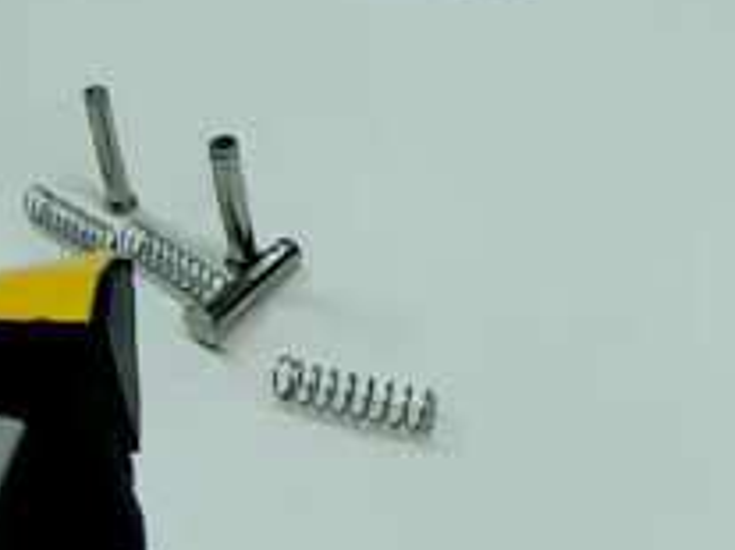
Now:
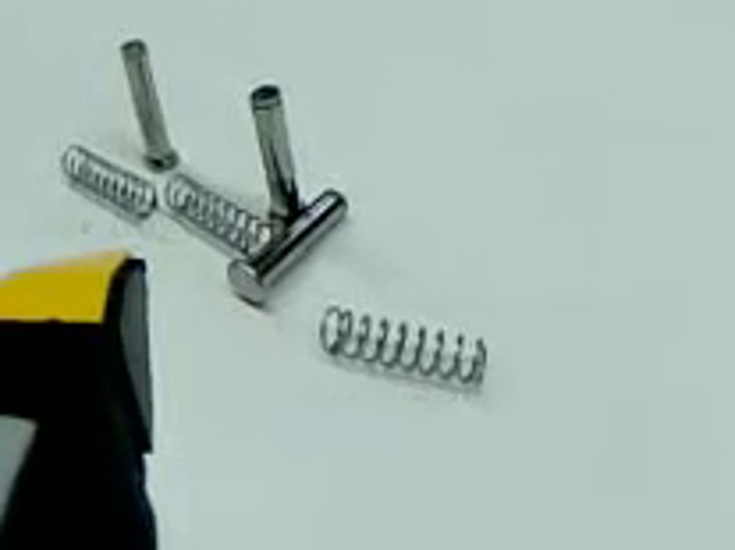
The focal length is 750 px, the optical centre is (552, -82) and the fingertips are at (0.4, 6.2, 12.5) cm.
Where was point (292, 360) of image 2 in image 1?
[247, 405]
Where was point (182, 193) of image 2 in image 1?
[137, 239]
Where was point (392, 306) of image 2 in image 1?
[342, 356]
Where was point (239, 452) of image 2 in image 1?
[204, 487]
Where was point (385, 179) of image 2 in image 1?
[340, 225]
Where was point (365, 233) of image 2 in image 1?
[318, 282]
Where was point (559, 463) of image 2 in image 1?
[510, 506]
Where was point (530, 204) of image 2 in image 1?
[482, 254]
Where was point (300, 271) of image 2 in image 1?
[253, 317]
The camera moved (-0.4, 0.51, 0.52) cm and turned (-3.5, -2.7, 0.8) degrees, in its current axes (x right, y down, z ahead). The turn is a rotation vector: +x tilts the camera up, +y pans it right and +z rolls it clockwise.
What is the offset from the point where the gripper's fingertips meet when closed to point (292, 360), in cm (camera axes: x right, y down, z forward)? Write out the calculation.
Same point in image 1: (247, 405)
Lens distortion: too large to triangulate
Depth ≈ 19.7 cm
Right of the camera ≈ -8.2 cm
Down from the camera ≈ 14.0 cm
From the fingertips = (right, down, depth) - fingertips = (-8.2, 14.0, 19.7) - (0.4, 6.2, 12.5) = (-8.6, 7.8, 7.2) cm
Between the fingers? no
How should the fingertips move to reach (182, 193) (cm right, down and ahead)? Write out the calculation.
Same point in image 1: (137, 239)
Lens distortion: too large to triangulate
Depth ≈ 26.3 cm
Right of the camera ≈ -15.0 cm
Down from the camera ≈ 11.2 cm
From the fingertips = (right, down, depth) - fingertips = (-15.0, 11.2, 26.3) - (0.4, 6.2, 12.5) = (-15.4, 5.0, 13.8) cm
Between the fingers? no
